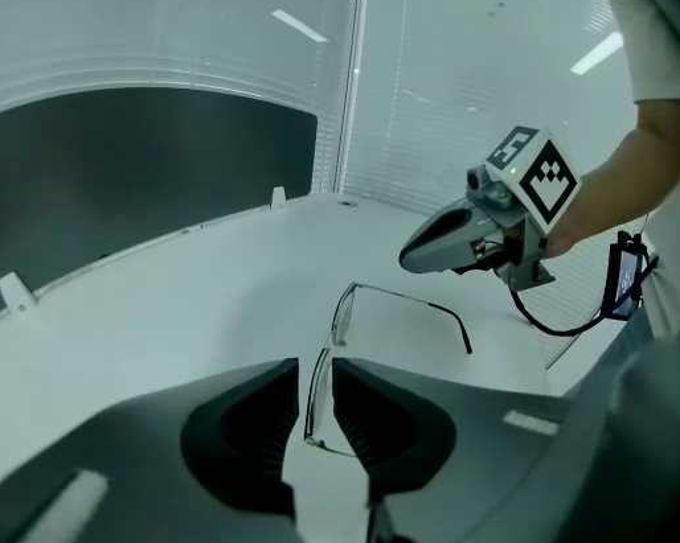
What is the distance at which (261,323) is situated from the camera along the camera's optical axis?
19.7cm

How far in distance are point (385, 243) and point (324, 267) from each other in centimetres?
17.2

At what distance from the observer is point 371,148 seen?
26.92 inches

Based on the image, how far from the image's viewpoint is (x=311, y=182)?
0.60m

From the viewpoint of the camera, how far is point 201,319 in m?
0.18

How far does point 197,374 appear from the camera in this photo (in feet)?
0.44

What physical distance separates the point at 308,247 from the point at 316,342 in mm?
196

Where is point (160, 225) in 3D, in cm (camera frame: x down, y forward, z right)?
(-7.8, 25.4, -30.1)

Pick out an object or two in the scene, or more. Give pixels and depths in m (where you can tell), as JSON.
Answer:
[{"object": "glasses", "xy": [341, 319]}, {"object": "table", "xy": [197, 299], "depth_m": 0.200}]

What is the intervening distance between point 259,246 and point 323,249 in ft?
0.37

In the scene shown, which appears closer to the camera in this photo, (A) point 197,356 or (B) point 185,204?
(A) point 197,356

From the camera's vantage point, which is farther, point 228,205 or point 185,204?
point 228,205

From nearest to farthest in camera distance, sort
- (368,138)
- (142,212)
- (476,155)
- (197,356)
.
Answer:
(197,356) < (142,212) < (476,155) < (368,138)

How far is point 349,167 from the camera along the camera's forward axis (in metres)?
0.75

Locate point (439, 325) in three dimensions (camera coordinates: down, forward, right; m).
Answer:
(0.069, 0.241, 0.128)

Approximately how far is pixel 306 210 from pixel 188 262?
1.114 feet

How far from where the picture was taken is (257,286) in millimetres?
242

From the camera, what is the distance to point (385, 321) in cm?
23.4
